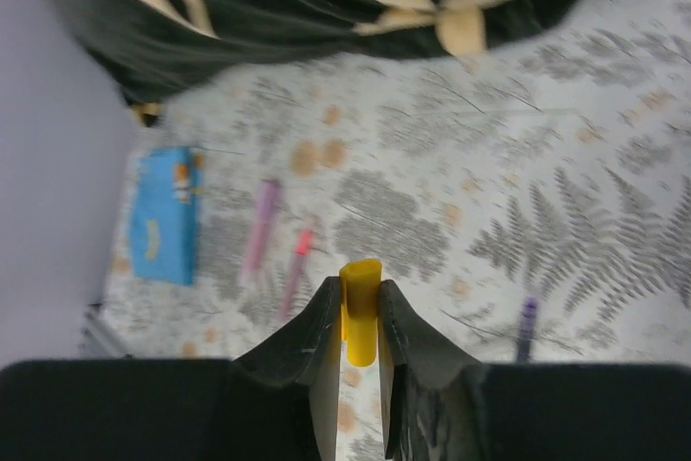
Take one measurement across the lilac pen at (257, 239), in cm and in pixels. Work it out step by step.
Real size ≈ 12.4 cm
Edges: (246, 284), (273, 179)
Apparent size = √((273 - 246)² + (284 - 179)²) = 108 px
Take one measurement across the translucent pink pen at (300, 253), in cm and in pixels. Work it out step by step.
Real size ≈ 11.5 cm
Edges: (279, 319), (312, 217)
Apparent size = √((312 - 279)² + (319 - 217)²) = 107 px
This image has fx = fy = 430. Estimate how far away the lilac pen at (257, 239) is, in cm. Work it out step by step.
Distance = focal length × real size / apparent size = 430 × 12.4 / 108 = 49.4 cm
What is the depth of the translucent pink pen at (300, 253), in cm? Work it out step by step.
Distance = focal length × real size / apparent size = 430 × 11.5 / 107 = 46.2 cm
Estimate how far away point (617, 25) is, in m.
0.278
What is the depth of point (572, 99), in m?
0.291
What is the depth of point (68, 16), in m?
0.428
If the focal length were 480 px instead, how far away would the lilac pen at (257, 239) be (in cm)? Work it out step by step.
Distance = focal length × real size / apparent size = 480 × 12.4 / 108 = 55.1 cm
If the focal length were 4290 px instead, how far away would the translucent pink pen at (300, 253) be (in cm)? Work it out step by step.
Distance = focal length × real size / apparent size = 4290 × 11.5 / 107 = 461.1 cm
